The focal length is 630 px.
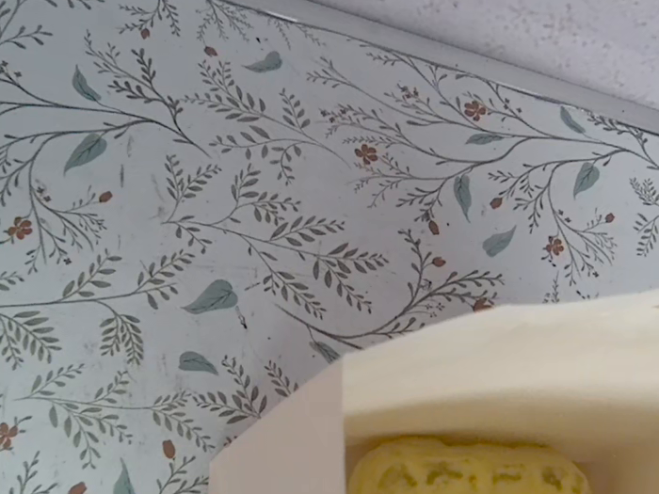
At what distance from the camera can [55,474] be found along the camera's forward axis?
32.6cm

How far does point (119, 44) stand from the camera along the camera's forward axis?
0.448 m

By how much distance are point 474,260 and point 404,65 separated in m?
0.149

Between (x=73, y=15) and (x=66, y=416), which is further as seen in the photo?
(x=73, y=15)

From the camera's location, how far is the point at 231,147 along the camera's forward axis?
42.9 centimetres

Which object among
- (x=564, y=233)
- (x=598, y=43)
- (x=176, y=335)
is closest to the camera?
(x=176, y=335)

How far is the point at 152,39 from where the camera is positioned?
1.489 ft

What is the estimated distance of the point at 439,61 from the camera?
490mm

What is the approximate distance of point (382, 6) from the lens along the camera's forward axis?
0.512 m

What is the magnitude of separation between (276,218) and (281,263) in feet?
0.098

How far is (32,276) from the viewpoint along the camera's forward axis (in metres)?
0.370

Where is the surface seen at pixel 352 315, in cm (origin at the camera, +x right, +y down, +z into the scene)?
(1.3, 4.2, 39.3)

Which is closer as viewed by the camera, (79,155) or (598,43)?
(79,155)

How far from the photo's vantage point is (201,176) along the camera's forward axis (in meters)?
0.416

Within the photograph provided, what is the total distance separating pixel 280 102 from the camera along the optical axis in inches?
17.75

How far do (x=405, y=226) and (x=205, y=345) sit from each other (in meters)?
0.151

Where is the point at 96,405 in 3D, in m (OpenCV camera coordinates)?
(-0.129, 0.083, 0.345)

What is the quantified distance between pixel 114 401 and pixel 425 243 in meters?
0.214

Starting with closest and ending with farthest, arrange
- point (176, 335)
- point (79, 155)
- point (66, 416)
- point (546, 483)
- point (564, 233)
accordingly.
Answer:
1. point (546, 483)
2. point (66, 416)
3. point (176, 335)
4. point (79, 155)
5. point (564, 233)

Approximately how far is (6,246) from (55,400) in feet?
0.302

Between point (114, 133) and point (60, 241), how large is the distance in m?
0.077

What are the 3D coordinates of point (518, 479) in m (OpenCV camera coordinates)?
(0.071, 0.084, 0.230)

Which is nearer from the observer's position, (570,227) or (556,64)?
(570,227)
